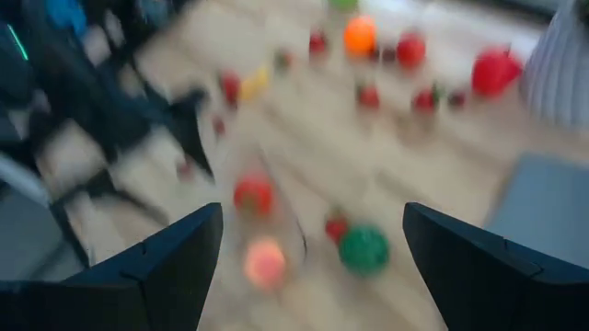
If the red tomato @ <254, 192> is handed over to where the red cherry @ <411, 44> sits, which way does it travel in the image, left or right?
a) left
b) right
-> b) right
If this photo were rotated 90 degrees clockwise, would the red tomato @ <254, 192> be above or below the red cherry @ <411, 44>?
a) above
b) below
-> a) above
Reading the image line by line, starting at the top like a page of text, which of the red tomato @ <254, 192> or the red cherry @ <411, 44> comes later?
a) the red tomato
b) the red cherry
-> a) the red tomato
